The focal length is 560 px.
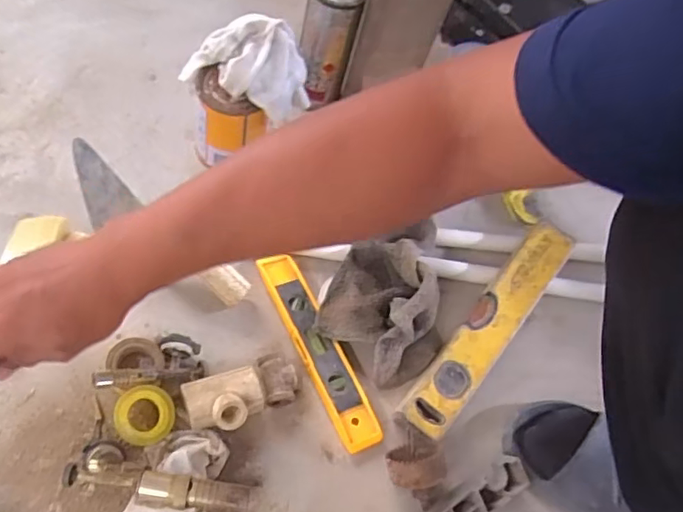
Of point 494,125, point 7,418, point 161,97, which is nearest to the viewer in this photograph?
point 494,125

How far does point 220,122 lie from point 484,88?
36.1 centimetres

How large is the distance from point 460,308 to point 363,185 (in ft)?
1.144

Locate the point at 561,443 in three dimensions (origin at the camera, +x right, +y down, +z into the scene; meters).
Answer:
(0.209, 0.181, 0.562)

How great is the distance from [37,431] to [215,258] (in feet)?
0.893

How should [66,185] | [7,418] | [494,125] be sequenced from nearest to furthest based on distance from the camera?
[494,125] < [7,418] < [66,185]

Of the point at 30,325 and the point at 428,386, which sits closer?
the point at 30,325

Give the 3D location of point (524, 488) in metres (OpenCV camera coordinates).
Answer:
(0.170, 0.220, 0.545)

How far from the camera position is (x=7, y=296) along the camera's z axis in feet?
1.132

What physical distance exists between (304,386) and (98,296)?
258 millimetres

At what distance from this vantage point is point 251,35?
0.594 m

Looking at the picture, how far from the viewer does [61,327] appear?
1.143 ft

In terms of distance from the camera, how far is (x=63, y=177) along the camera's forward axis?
636 millimetres

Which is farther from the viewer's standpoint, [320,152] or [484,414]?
[484,414]

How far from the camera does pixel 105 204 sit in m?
0.579

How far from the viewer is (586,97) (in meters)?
0.260

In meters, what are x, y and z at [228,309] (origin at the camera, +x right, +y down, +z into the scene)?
(-0.122, 0.058, 0.590)

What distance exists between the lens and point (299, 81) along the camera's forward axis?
0.629 metres

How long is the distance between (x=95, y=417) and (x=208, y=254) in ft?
0.820

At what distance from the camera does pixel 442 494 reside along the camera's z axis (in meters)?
0.528

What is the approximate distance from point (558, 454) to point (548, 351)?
0.131m

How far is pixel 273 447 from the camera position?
0.521 meters
